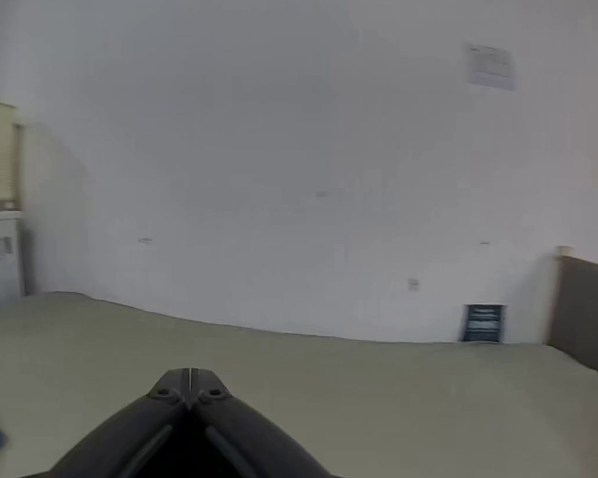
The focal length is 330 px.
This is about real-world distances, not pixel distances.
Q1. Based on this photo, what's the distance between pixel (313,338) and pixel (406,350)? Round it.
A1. About 31 cm

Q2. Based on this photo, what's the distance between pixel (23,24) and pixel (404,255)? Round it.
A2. About 208 cm

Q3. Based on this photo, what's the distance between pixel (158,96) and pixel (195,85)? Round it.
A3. About 15 cm

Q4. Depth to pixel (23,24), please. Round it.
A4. About 105 cm

